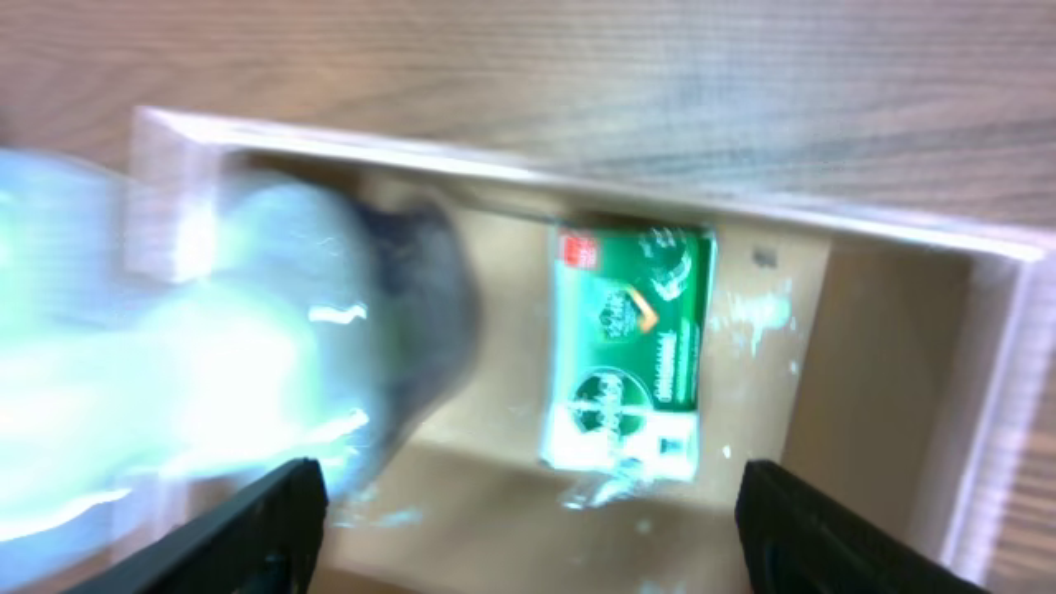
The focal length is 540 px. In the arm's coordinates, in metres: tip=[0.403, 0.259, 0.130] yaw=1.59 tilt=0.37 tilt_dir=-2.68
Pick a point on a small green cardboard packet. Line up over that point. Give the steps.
Small green cardboard packet: at (632, 273)
Spot straight below the gripper: (570, 366)
Gap right in the image ≈ 0.021 m
Gap up in the image ≈ 0.035 m
Image right, in the arm's axes = (cos(yaw), sin(yaw)) = (cos(1.59), sin(1.59)) = (-0.019, 1.000)
Image up, in the arm's axes = (-sin(yaw), cos(yaw)) = (-1.000, -0.019)
Move = gap right · image right + gap up · image up = 0.021 · (-0.019, 1.000) + 0.035 · (-1.000, -0.019) = (-0.035, 0.020) m
New position = tip + move = (0.403, 0.259) + (-0.035, 0.020) = (0.368, 0.279) m
Distance to move = √((-0.035)² + 0.020²) = 0.040 m
Lined up to begin with (within 0.02 m)? 0.040 ≥ 0.02, so no
